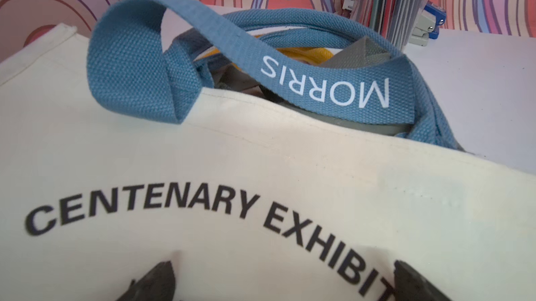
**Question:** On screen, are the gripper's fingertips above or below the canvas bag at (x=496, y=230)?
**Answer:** Below

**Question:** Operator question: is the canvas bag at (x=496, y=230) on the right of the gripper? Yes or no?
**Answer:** Yes

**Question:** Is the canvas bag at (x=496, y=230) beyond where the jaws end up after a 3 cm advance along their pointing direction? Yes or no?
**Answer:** No

